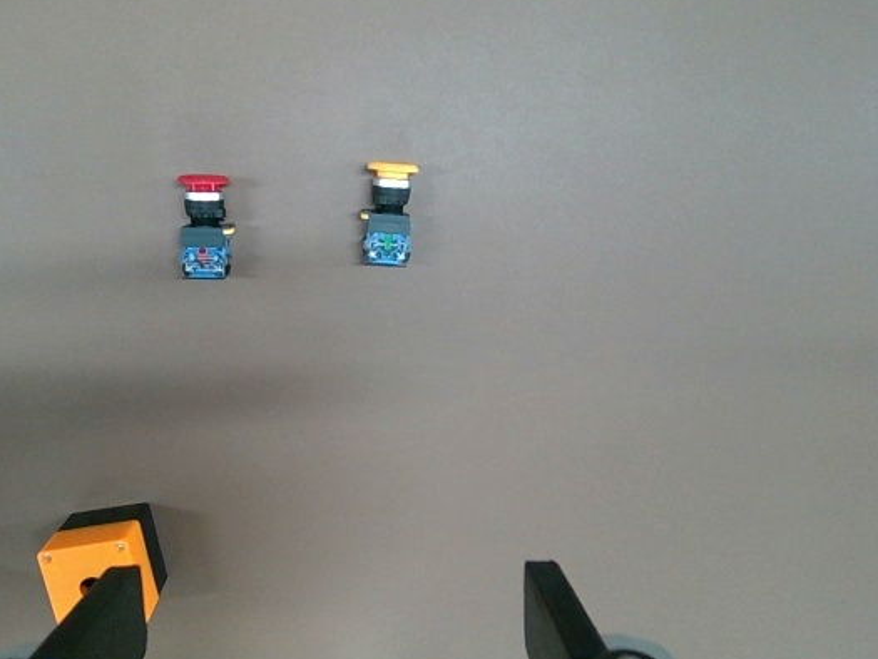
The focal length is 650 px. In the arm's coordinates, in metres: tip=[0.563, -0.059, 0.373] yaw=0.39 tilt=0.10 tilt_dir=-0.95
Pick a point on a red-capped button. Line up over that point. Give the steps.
Red-capped button: at (196, 181)
Going straight down, the gripper lands at: (348, 315)
Gap right in the image ≈ -0.109 m
Gap up in the image ≈ 0.109 m
Image right, in the arm's axes = (cos(yaw), sin(yaw)) = (cos(0.39), sin(0.39)) = (0.925, 0.380)
Image up, in the arm's axes = (-sin(yaw), cos(yaw)) = (-0.380, 0.925)
Move = gap right * image right + gap up * image up = -0.109 * (0.925, 0.380) + 0.109 * (-0.380, 0.925) = (-0.142, 0.059) m
New position = tip + move = (0.563, -0.059) + (-0.142, 0.059) = (0.421, 0.000) m
Distance to move = sqrt((-0.142)^2 + 0.059^2) = 0.154 m
Already lined up (within 0.02 m)? 0.154 >= 0.02, so no
